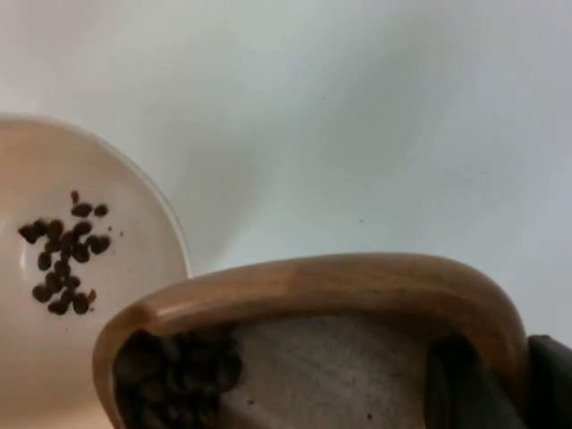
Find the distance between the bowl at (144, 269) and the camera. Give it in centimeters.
It's about 36.2 cm away.
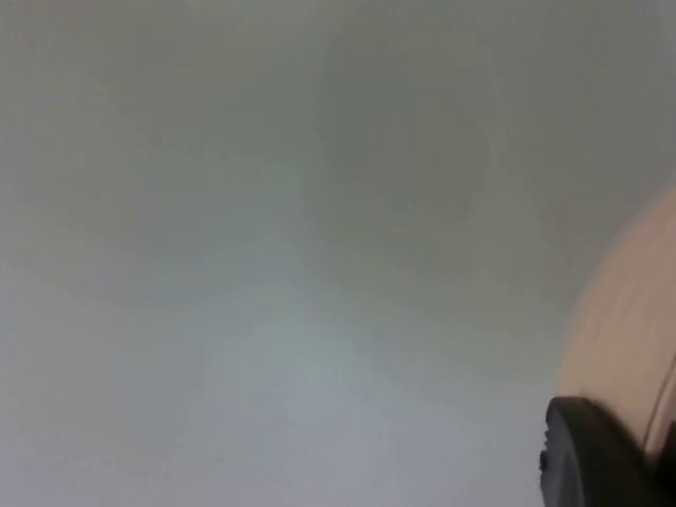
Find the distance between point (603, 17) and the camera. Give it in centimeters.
It's about 21.8 cm away.
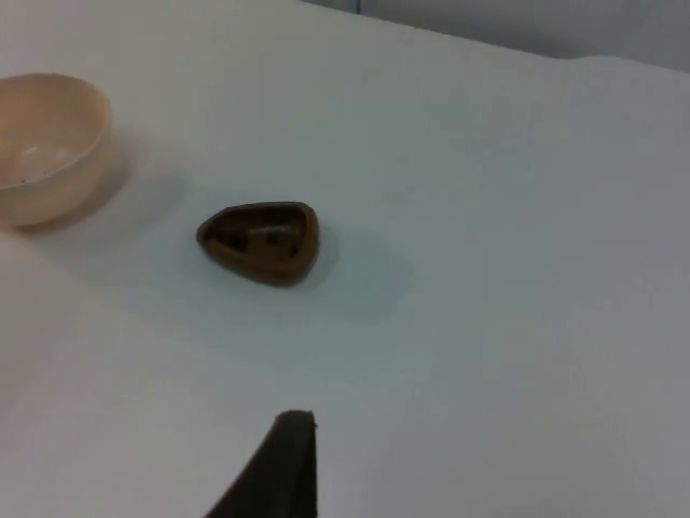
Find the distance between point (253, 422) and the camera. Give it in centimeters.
It's about 42.2 cm away.
